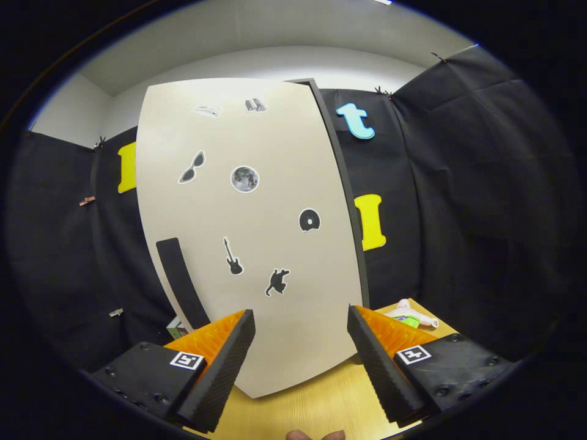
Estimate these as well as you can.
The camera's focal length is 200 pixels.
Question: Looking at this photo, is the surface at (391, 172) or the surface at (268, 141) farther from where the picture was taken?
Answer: The surface at (391, 172).

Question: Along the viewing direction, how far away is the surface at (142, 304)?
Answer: 0.725 m.

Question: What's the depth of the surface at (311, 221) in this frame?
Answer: 0.327 m.

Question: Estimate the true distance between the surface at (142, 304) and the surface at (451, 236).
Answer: 1.665 m.

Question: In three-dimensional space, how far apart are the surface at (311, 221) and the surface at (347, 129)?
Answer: 0.892 m.

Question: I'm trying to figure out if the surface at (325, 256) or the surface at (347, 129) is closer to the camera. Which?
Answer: The surface at (325, 256).

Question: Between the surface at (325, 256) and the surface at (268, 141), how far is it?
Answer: 0.240 m.

